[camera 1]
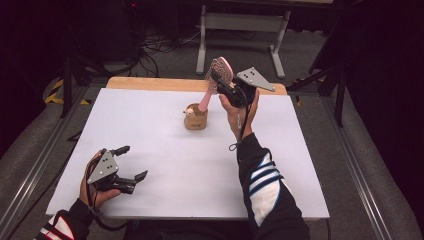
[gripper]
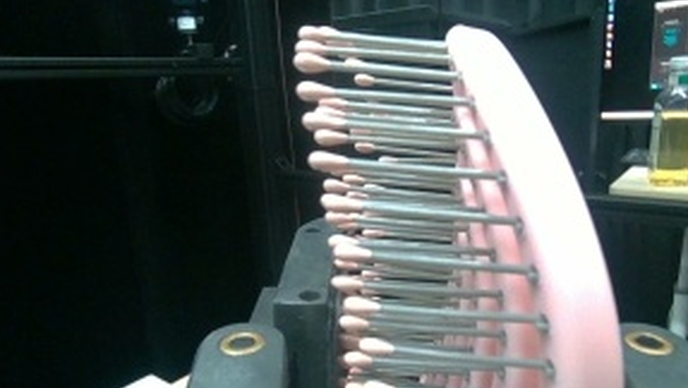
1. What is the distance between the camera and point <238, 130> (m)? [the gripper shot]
Somewhere near 1.40 m.
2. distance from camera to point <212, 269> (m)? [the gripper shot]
Estimated at 1.38 m.
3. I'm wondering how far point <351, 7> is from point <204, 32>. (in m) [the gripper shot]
approx 1.05 m
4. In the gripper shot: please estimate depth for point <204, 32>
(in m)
Around 1.28 m.
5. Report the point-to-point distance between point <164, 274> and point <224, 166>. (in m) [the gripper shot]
It comes to 0.31 m.
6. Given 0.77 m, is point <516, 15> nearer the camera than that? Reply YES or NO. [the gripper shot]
NO
